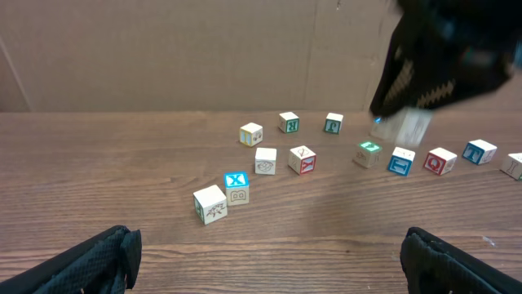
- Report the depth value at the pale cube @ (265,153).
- 401 mm.
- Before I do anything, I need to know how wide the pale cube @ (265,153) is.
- 30 mm.
